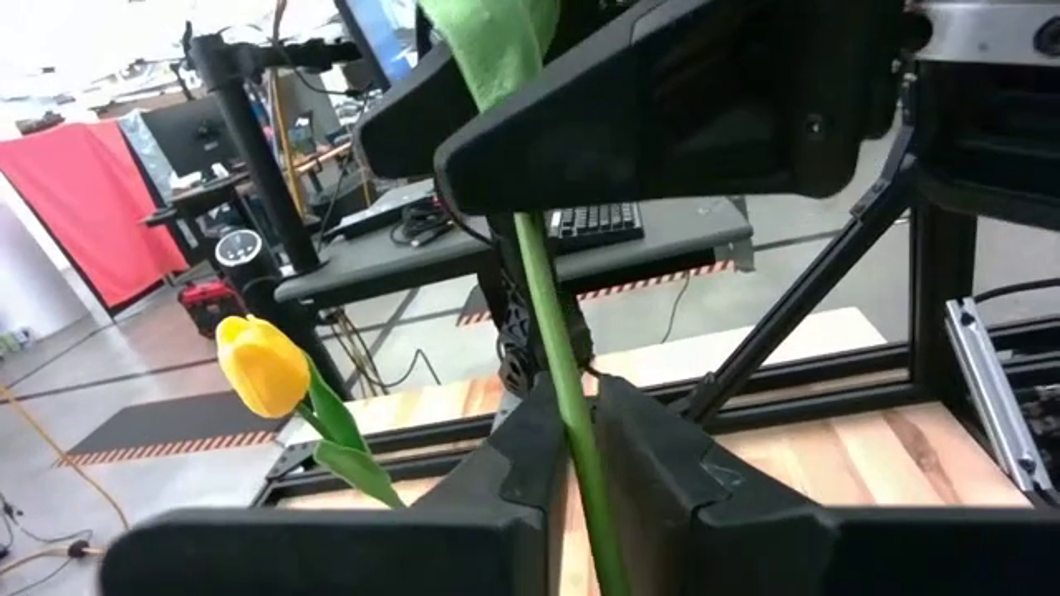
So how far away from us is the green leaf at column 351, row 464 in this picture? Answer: 26.9cm
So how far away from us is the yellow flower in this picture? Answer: 22.4cm
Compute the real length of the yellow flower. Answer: 4.6cm
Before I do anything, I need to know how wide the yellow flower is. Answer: 2.9cm
